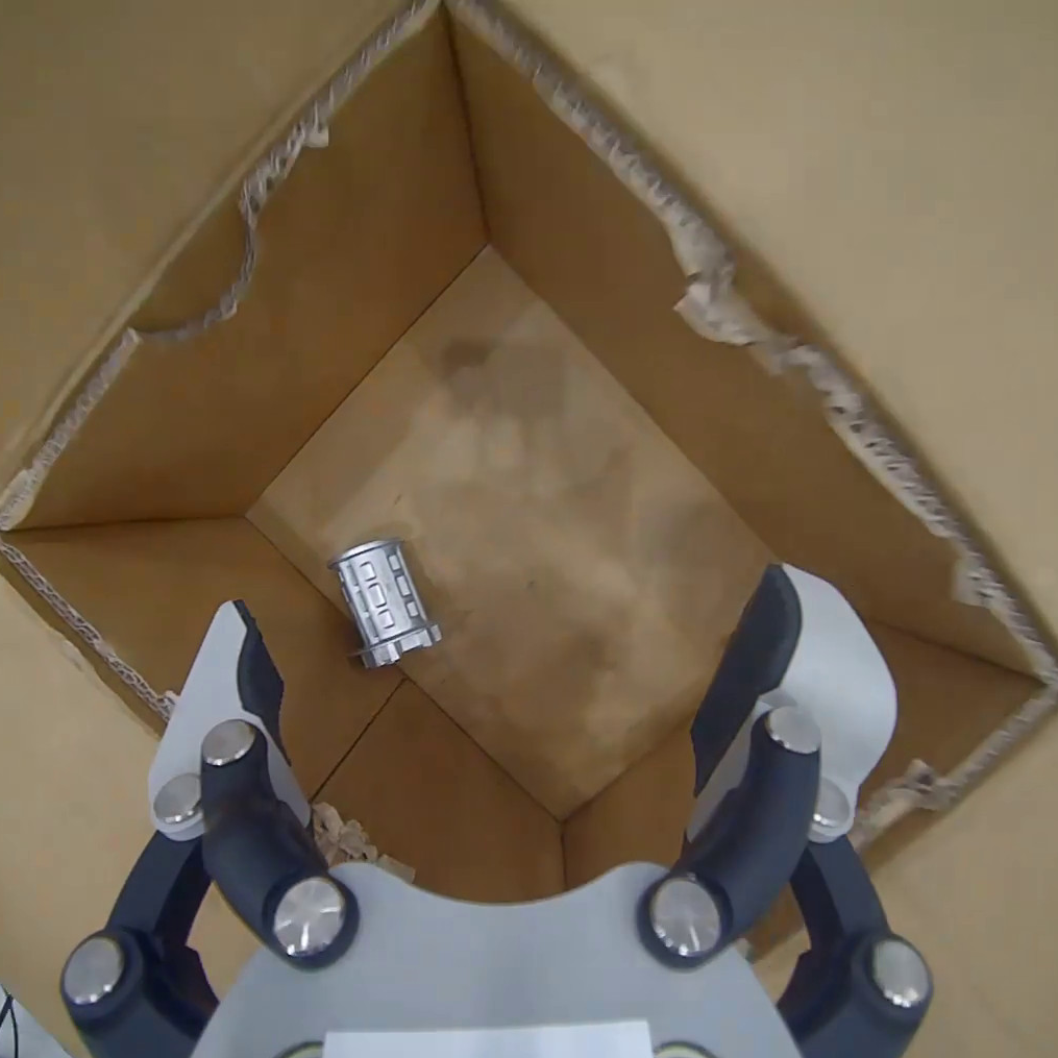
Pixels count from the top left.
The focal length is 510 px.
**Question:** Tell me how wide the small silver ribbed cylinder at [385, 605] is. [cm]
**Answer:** ~3.9 cm

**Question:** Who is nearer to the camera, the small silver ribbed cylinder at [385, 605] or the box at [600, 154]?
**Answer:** the box

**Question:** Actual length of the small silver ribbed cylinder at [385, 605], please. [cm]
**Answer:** ~6.7 cm

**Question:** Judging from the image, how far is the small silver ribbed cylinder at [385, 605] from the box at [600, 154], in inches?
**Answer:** ~9.0 in

